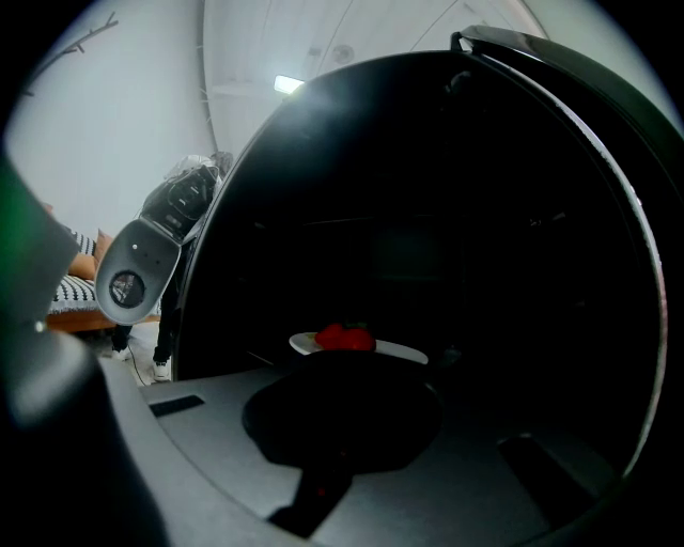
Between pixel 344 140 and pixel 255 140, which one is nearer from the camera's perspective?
pixel 255 140

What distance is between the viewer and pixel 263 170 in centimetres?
17.5

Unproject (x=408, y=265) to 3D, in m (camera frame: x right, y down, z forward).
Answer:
(0.139, -0.015, 0.346)

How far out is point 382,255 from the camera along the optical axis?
0.37 m

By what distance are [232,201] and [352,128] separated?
0.33m

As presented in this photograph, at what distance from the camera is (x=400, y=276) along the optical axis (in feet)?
1.14

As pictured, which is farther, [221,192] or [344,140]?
[344,140]

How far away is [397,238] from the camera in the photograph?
37.2 centimetres

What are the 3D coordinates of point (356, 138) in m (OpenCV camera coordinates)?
(0.025, -0.324, 0.325)

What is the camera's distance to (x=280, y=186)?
8.07 inches

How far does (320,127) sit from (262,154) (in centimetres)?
18.3

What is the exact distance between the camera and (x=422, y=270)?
1.086ft

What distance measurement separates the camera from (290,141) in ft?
0.68

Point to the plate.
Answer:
(402, 350)

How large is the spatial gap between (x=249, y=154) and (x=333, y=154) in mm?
232

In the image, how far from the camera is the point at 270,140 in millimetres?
175

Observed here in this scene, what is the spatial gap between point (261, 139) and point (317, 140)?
0.477 feet
